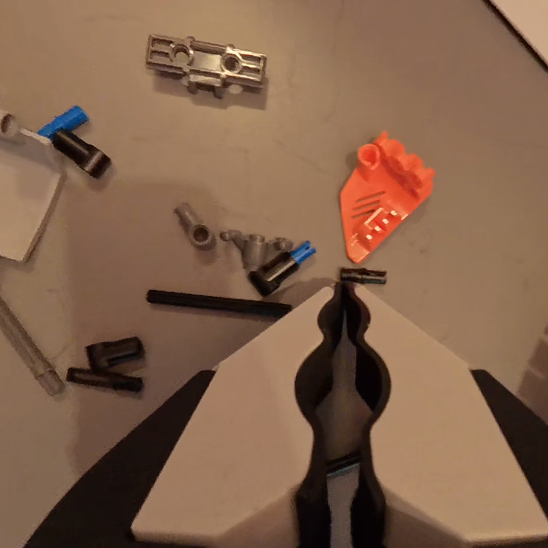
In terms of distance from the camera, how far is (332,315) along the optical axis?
120 mm

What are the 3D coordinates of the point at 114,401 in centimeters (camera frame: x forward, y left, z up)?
(15.1, 5.0, -4.4)

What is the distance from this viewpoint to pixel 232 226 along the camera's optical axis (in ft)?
0.52

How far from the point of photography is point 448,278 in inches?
6.03

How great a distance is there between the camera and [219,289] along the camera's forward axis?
0.16m

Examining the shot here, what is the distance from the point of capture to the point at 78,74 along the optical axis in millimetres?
170

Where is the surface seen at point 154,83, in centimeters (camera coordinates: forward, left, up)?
(16.9, 3.7, 6.2)

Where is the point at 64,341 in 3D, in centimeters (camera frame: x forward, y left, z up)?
(15.5, 6.5, -2.4)

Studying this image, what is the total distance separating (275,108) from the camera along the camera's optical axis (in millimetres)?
166

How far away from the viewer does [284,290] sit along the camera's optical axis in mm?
155

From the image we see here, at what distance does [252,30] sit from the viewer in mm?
171

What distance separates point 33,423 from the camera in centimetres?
15.0
